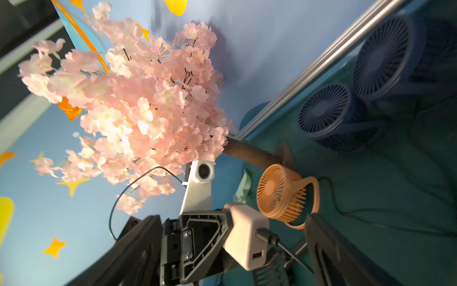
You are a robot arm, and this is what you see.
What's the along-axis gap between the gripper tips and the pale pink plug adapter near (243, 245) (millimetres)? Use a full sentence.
The axial distance from the jaws to the pale pink plug adapter near (243, 245) is 22mm.
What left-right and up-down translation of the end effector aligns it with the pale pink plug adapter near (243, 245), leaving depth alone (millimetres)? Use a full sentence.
The alignment correction needed for the pale pink plug adapter near (243, 245) in the gripper's own frame is 8mm right and 54mm down.
